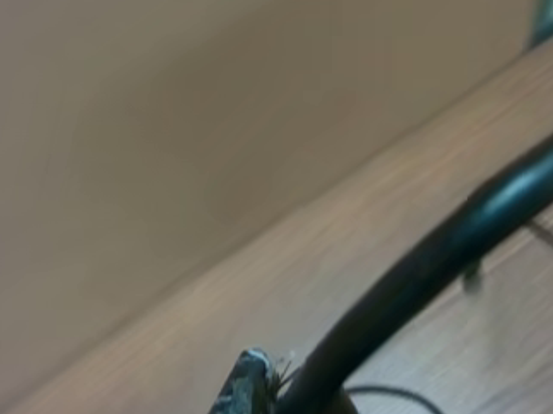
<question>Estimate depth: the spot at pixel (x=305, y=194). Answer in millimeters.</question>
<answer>569 mm.</answer>
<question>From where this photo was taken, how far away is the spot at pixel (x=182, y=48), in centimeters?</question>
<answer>37.6 cm.</answer>
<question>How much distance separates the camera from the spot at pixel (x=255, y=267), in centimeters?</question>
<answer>57.1 cm.</answer>
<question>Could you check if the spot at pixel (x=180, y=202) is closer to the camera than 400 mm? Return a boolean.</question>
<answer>False</answer>
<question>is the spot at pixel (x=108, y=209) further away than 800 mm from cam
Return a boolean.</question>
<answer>False</answer>
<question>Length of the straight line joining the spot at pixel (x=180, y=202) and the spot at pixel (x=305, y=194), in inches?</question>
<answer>5.5 in.</answer>
